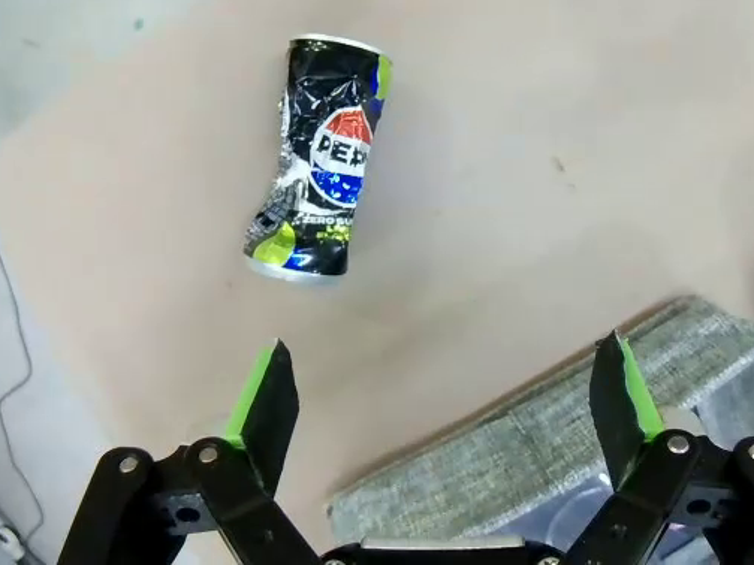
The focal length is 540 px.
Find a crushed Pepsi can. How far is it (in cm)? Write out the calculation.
Position in the image: (317, 178)
Opposite edges: (290, 279), (346, 38)
Size in pixels = √((346 - 290)² + (279 - 38)²) = 247 px
True size ≈ 11.0 cm
Distance = focal length × true size / size in pixels = 540 × 11.0 / 247 = 24.0 cm
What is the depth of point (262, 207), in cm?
28.3
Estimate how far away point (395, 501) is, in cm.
26.2
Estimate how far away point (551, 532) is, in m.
0.31
